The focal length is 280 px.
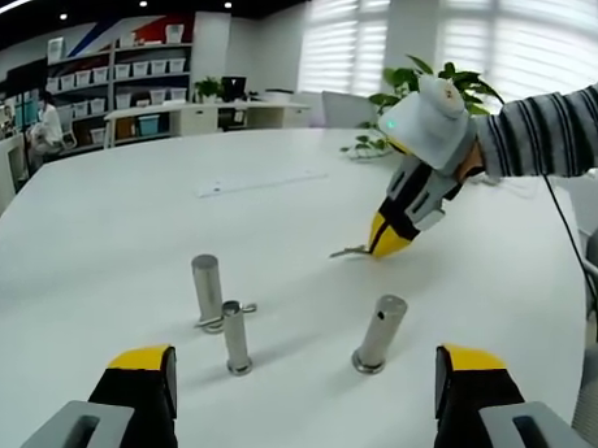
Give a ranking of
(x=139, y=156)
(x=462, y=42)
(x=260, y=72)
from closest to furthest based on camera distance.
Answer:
(x=139, y=156), (x=462, y=42), (x=260, y=72)

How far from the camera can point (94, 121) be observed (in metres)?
3.42

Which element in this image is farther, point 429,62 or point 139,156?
point 429,62

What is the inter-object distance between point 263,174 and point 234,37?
5.24 m

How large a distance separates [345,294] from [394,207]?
109mm

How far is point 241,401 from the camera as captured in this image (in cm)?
15.2

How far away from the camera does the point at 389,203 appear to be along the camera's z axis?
29.6 cm

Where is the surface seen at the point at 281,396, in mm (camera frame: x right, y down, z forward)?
(-12, 116, 160)

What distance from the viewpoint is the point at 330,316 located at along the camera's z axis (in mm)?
234

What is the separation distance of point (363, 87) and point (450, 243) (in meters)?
3.15

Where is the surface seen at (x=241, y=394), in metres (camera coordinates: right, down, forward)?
(-0.039, 0.115, 0.158)

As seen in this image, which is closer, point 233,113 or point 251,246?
point 251,246

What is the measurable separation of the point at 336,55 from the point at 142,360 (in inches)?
155.50

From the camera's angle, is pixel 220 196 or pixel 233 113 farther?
pixel 233 113

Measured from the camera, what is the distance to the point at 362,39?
9.205 feet

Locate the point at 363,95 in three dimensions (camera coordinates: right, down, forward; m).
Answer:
(0.773, -1.555, 3.014)

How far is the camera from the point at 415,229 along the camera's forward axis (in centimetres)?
27.0

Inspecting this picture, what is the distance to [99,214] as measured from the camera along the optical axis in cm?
35.9

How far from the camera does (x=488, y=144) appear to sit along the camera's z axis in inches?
8.21

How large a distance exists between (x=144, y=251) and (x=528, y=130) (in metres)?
0.43

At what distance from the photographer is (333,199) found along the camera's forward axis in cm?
47.7

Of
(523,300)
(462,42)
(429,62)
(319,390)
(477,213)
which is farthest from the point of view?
(429,62)

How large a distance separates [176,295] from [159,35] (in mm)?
5325
